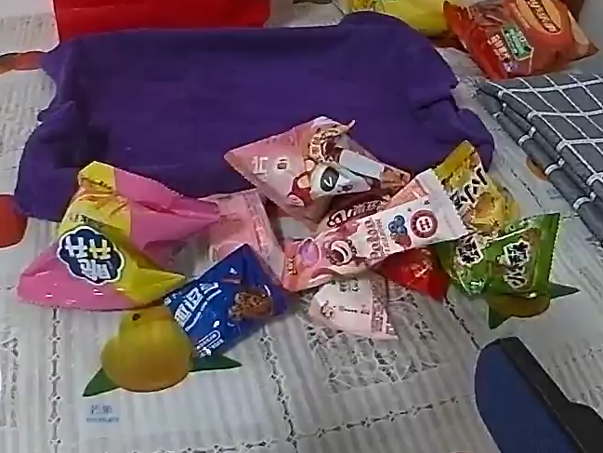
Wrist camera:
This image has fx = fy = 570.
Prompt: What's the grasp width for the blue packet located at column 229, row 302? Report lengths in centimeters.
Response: roughly 5.9 cm

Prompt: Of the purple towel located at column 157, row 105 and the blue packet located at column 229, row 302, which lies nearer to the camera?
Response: the blue packet

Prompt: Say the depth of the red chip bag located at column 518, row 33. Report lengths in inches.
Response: roughly 21.9 in

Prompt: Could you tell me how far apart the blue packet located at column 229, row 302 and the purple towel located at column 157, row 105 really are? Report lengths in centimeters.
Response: roughly 22.5 cm

